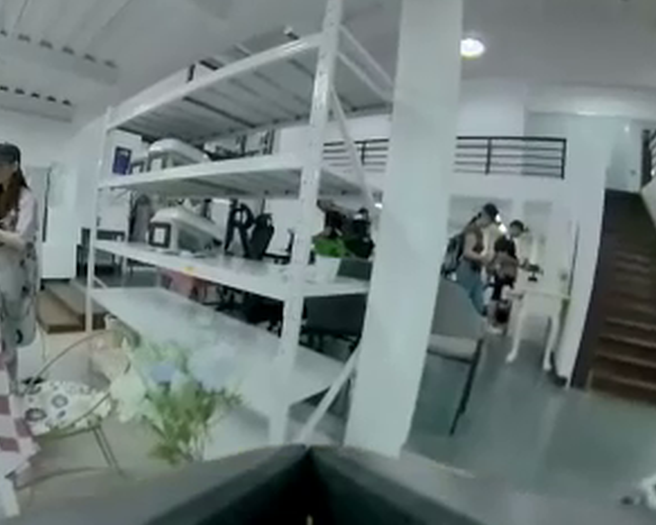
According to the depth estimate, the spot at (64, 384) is 1.1 m from the camera.
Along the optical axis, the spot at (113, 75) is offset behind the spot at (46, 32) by 0.9 m.
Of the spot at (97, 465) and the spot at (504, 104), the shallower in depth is the spot at (97, 465).
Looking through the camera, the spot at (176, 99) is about 1.5 m away.
